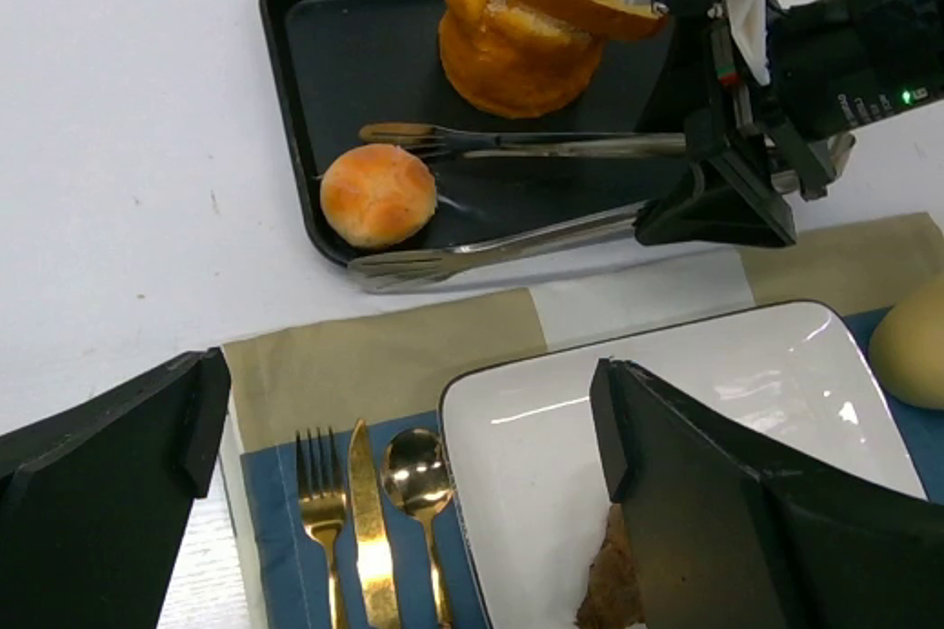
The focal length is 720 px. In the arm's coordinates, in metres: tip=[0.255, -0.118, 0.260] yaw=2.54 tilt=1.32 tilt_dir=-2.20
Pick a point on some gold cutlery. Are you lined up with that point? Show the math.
Gold cutlery: at (381, 542)
Spot straight below the gripper: (364, 523)
Error right in the picture ≈ 0.008 m
Error up in the picture ≈ -0.009 m
Picture right, in the arm's axes = (cos(yaw), sin(yaw)) = (cos(2.54), sin(2.54)) = (-0.824, 0.566)
Picture up, in the arm's axes = (-sin(yaw), cos(yaw)) = (-0.566, -0.824)
Move = error right × picture right + error up × picture up = 0.008 × (-0.824, 0.566) + (-0.009) × (-0.566, -0.824) = (-0.001, 0.012) m
Target = tip + move = (0.255, -0.118) + (-0.001, 0.012) = (0.254, -0.106) m
Length of the move = √((-0.001)² + 0.012²) = 0.012 m
Lined up (within 0.02 m)? 0.012 < 0.02, so yes
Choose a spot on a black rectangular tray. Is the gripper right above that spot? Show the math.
Black rectangular tray: at (344, 51)
Spot straight below the gripper: (364, 523)
Error right in the picture ≈ -0.031 m
Error up in the picture ≈ 0.310 m
Picture right, in the arm's axes = (cos(yaw), sin(yaw)) = (cos(2.54), sin(2.54)) = (-0.824, 0.566)
Picture up, in the arm's axes = (-sin(yaw), cos(yaw)) = (-0.566, -0.824)
Move = error right × picture right + error up × picture up = -0.031 × (-0.824, 0.566) + 0.310 × (-0.566, -0.824) = (-0.150, -0.273) m
Target = tip + move = (0.255, -0.118) + (-0.150, -0.273) = (0.105, -0.391) m
Length of the move = √((-0.150)² + (-0.273)²) = 0.311 m
Lined up (within 0.02 m)? 0.311 ≥ 0.02, so no
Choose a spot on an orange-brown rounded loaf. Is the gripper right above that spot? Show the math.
Orange-brown rounded loaf: at (517, 60)
Spot straight below the gripper: (364, 523)
Error right in the picture ≈ 0.077 m
Error up in the picture ≈ 0.268 m
Picture right, in the arm's axes = (cos(yaw), sin(yaw)) = (cos(2.54), sin(2.54)) = (-0.824, 0.566)
Picture up, in the arm's axes = (-sin(yaw), cos(yaw)) = (-0.566, -0.824)
Move = error right × picture right + error up × picture up = 0.077 × (-0.824, 0.566) + 0.268 × (-0.566, -0.824) = (-0.215, -0.177) m
Target = tip + move = (0.255, -0.118) + (-0.215, -0.177) = (0.040, -0.295) m
Length of the move = √((-0.215)² + (-0.177)²) = 0.278 m
Lined up (within 0.02 m)? 0.278 ≥ 0.02, so no
